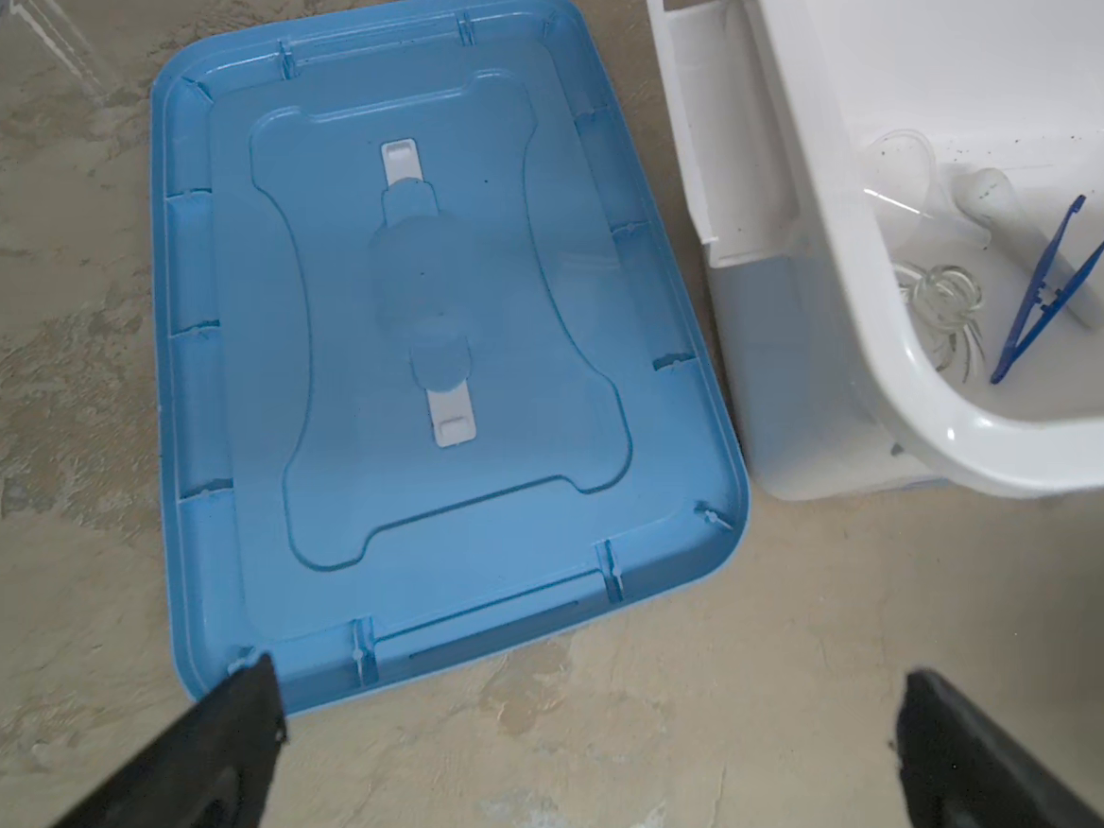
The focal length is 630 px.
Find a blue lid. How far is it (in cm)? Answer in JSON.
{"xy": [456, 461], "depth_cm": 29.1}
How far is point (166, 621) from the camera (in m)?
0.27
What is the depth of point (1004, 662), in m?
0.28
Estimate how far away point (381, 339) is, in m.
0.31
